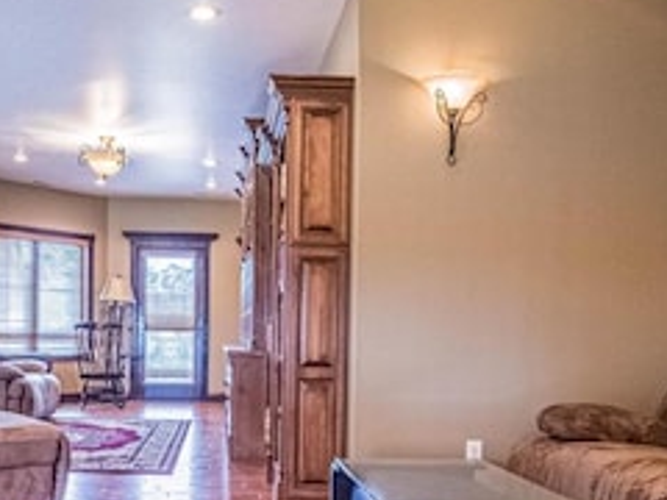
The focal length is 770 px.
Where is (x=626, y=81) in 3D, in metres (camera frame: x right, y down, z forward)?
(1.43, -0.80, 4.28)

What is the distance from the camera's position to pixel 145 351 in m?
10.3

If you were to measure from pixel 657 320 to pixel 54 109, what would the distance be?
4.72 metres

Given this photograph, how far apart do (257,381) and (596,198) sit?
265cm

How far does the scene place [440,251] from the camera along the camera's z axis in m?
4.01

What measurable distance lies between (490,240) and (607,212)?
615 millimetres

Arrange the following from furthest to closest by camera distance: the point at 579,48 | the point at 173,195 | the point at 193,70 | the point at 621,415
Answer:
1. the point at 173,195
2. the point at 193,70
3. the point at 579,48
4. the point at 621,415

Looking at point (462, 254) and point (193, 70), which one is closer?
point (462, 254)

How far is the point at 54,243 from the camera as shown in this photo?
9.65 meters

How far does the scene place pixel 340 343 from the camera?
401 cm

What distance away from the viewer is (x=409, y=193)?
4.02 m

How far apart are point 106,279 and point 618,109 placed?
24.5ft

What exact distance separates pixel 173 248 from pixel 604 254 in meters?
7.24

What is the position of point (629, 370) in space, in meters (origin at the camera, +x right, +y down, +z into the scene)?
(1.48, 0.64, 4.11)

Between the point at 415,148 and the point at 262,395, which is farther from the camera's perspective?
the point at 262,395

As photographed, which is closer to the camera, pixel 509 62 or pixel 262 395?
pixel 509 62

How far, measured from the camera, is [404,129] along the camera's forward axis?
4.04 metres

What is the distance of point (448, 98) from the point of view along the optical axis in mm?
3992

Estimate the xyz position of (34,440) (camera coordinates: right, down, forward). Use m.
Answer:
(-1.37, 0.87, 3.31)

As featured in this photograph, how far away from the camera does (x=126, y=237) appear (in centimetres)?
1032

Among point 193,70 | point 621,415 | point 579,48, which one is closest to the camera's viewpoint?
point 621,415

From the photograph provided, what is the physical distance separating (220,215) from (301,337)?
22.5ft

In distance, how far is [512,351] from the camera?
4.02m
